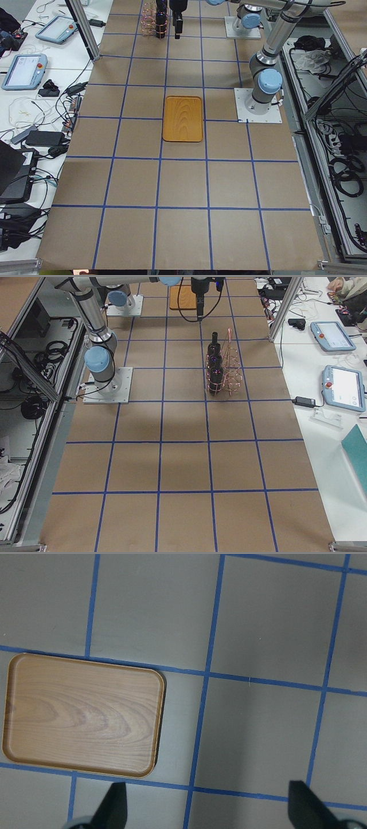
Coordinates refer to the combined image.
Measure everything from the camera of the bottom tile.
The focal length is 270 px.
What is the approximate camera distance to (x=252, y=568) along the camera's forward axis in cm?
52.3

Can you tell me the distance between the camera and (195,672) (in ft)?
1.758

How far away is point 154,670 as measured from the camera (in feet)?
1.750

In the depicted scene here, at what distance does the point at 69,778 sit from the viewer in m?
0.548

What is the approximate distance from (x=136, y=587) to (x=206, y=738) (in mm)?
335

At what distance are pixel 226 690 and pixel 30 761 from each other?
0.428 metres

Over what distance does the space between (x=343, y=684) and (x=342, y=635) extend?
10.0 centimetres

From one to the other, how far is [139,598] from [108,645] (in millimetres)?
110

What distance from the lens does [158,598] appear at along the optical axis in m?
0.525

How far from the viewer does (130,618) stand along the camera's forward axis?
0.527m

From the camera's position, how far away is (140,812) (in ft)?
1.822

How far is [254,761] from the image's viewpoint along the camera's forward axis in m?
0.550

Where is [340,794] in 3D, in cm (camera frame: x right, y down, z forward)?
(32.6, 21.7, 55.7)

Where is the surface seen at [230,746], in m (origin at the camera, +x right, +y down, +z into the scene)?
(0.091, 0.115, 0.547)
